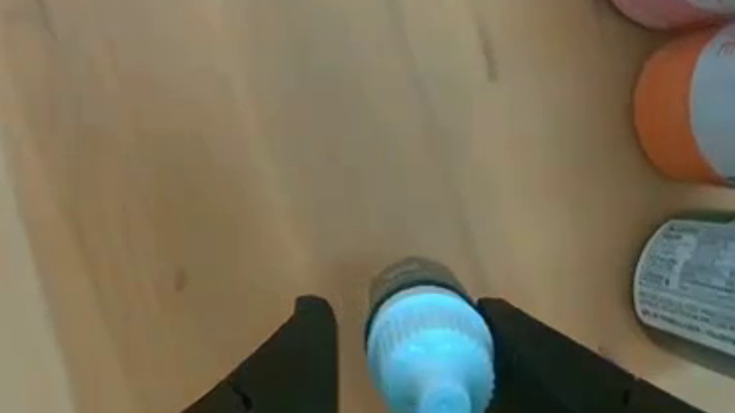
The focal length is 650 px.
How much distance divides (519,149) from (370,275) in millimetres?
41

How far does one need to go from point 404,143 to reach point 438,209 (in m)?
0.016

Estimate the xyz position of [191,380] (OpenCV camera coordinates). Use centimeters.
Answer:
(-3.6, 3.6, 13.1)

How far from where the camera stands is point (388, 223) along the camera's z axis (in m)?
0.135

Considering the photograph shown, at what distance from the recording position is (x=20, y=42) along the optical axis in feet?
0.393

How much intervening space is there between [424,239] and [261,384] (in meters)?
0.069

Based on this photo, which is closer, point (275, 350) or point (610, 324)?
point (275, 350)

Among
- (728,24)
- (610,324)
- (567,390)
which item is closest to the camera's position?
(567,390)

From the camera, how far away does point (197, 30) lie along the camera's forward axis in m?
0.125

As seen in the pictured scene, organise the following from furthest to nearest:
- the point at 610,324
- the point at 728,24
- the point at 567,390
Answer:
the point at 610,324
the point at 728,24
the point at 567,390

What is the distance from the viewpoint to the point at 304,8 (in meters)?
0.128

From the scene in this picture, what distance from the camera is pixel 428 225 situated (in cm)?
13.7

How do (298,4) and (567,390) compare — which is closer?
(567,390)

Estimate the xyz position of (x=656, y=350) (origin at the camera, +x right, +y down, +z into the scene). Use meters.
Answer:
(0.066, 0.033, 0.149)

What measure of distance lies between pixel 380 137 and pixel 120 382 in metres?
0.073

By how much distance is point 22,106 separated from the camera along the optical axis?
4.76 inches

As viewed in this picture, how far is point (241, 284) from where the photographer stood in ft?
0.430

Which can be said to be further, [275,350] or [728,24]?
[728,24]

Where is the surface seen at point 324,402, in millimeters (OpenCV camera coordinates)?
(-6, 25, 83)

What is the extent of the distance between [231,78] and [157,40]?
1.6 cm

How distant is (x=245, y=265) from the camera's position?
131 millimetres

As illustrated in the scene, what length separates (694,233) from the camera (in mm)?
138

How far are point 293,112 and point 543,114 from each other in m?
0.053
